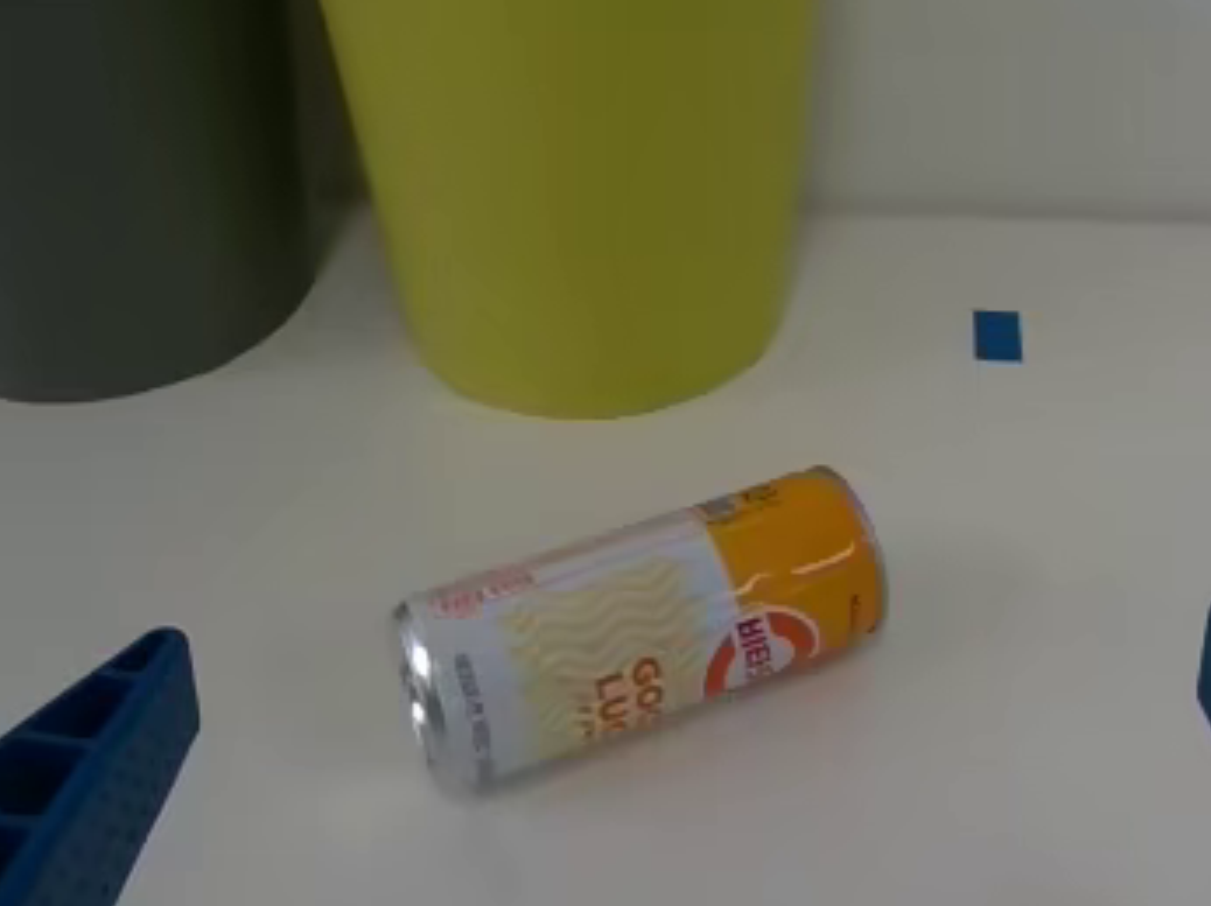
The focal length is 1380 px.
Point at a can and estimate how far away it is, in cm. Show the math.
Pixel: (649, 624)
Edges: (408, 707), (876, 551)
Size in the image = sqrt((876 - 408)**2 + (707 - 551)**2) = 493 px
Actual size ~ 13.4 cm
Depth = focal length * actual size / size in the image = 1380 * 13.4 / 493 = 37.5 cm
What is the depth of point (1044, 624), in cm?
42.3
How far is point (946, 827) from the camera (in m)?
0.36
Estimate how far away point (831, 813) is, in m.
0.36
